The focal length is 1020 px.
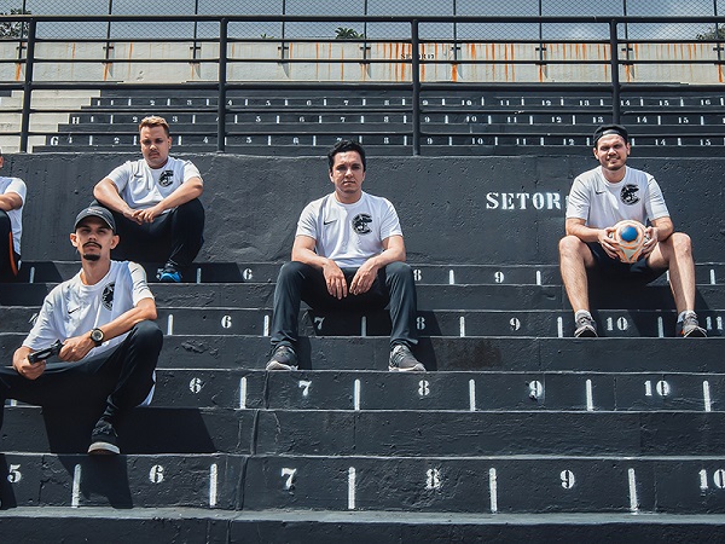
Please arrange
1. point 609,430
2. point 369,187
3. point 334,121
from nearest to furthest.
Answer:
point 609,430 → point 369,187 → point 334,121

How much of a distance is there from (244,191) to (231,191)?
0.11 meters

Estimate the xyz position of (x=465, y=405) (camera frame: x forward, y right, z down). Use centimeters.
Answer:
(505, 51, 66)

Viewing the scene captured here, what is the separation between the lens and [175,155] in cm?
832

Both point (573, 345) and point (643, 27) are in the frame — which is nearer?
point (573, 345)

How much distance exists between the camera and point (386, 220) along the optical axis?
6.20m

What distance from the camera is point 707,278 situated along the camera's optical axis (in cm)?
704

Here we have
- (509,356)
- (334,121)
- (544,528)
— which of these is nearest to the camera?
(544,528)

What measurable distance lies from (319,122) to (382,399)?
9584 mm

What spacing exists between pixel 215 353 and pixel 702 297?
10.2 ft

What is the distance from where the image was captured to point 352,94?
52.7 ft

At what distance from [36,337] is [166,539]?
130cm

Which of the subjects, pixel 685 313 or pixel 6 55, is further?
pixel 6 55

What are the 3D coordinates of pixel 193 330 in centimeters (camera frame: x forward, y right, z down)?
(608, -101, 35)

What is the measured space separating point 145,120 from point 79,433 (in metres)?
2.97

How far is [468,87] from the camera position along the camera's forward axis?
27.4ft

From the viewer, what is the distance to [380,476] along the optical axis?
4.33 metres

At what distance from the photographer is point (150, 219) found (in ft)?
22.2

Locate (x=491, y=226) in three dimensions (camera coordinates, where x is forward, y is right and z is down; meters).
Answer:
(8.10, 1.02, -0.36)

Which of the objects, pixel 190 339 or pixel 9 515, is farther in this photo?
pixel 190 339

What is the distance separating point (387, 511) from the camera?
14.0ft

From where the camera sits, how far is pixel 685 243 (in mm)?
6029

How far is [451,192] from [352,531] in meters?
4.61
